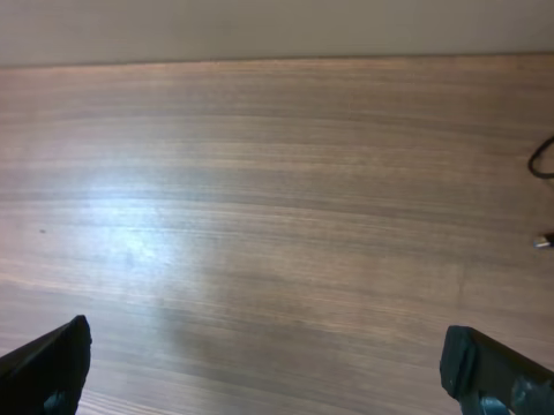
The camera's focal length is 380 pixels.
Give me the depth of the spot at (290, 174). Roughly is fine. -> The spot at (290, 174) sits about 21in away.
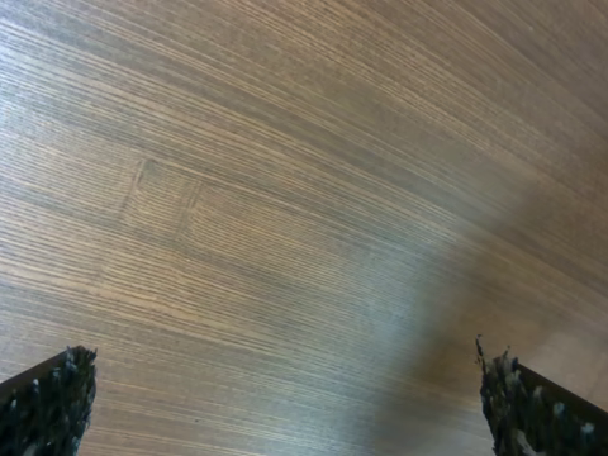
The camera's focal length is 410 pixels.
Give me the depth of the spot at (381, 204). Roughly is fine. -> The spot at (381, 204) sits about 12in away.
